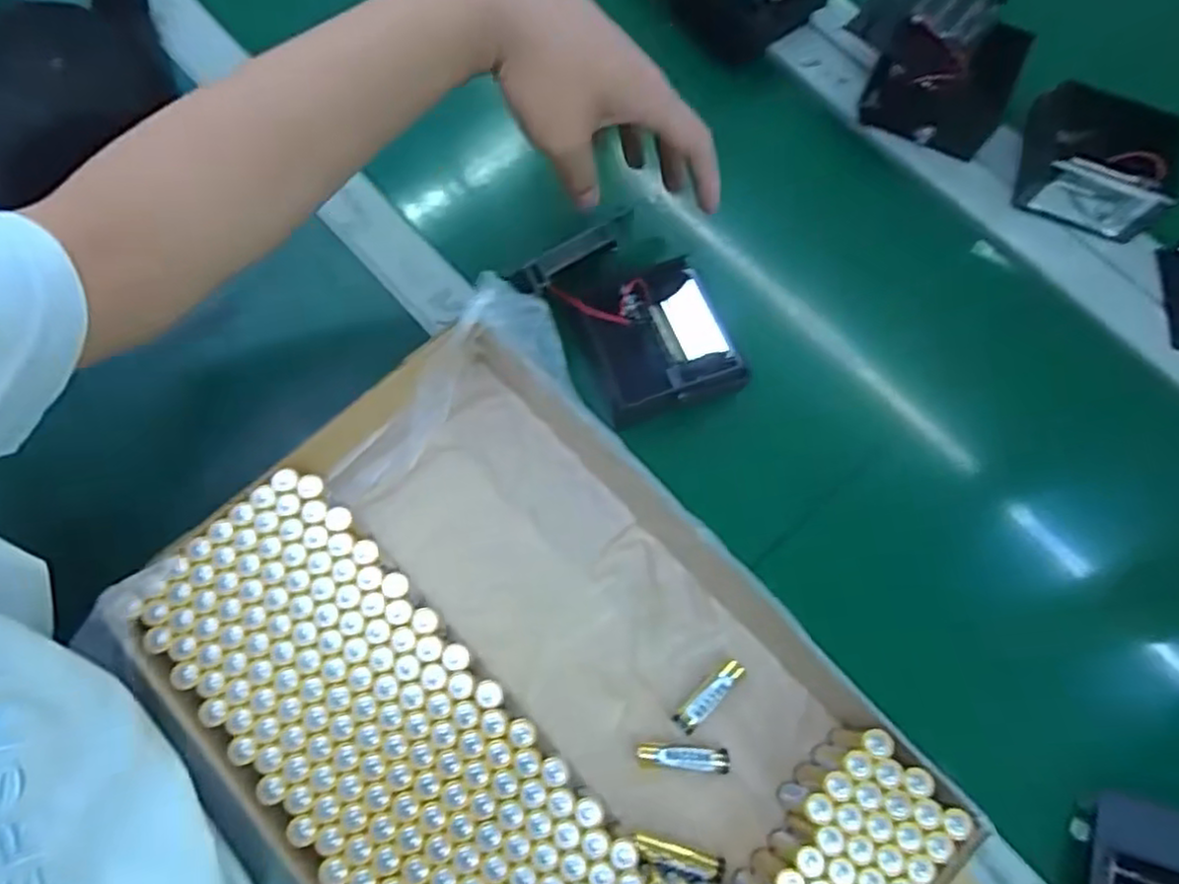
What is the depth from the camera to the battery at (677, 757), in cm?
36.9
